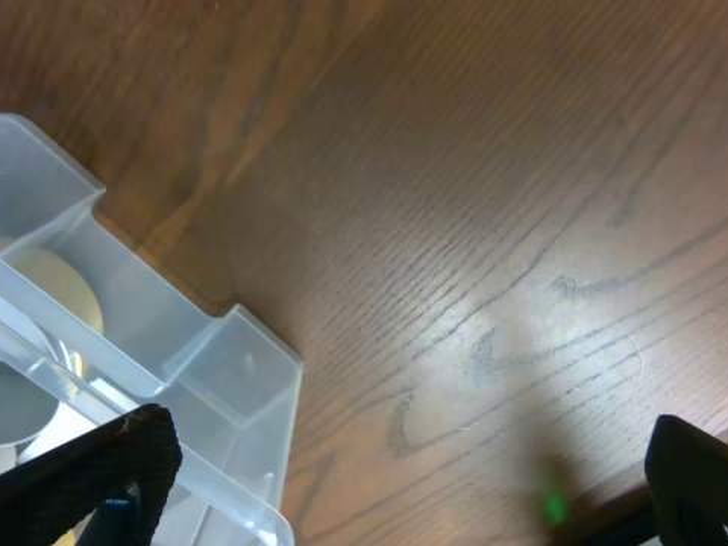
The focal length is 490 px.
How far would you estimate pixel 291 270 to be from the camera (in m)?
0.31

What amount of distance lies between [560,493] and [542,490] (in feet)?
0.05

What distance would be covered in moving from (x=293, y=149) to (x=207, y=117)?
0.163ft

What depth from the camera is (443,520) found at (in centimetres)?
40.0

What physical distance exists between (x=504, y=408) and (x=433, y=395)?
0.05m

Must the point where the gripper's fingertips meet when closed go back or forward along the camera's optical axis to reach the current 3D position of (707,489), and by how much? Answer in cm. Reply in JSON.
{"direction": "back", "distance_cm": 2.3}

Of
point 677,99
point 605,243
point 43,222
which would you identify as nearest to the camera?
point 677,99

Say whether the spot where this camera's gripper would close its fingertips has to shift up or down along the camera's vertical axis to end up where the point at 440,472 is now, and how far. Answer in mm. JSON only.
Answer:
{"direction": "down", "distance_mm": 120}

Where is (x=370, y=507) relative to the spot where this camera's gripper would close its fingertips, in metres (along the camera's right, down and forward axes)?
(-0.002, 0.156, 0.306)

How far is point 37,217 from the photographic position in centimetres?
31.4

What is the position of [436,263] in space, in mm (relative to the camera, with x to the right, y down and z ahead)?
(45, -6, 301)

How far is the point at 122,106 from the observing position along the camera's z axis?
0.925 ft

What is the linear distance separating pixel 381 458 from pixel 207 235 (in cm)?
20.9

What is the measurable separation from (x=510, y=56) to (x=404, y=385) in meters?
0.22

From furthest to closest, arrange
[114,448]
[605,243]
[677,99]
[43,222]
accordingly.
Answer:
[43,222] → [605,243] → [677,99] → [114,448]

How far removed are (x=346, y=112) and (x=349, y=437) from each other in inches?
9.19

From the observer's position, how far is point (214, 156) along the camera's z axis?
0.29 m

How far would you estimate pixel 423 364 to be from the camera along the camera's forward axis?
13.20 inches

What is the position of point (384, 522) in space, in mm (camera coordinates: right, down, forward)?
(18, 207, 408)

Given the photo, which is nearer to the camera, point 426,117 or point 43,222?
point 426,117

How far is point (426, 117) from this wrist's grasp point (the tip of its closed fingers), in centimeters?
20.9

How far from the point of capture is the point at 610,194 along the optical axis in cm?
27.0

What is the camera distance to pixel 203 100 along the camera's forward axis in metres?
0.28

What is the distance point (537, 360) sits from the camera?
1.061 ft

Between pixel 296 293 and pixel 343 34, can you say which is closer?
pixel 343 34

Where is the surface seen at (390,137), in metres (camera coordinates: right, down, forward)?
(0.015, -0.075, 0.271)
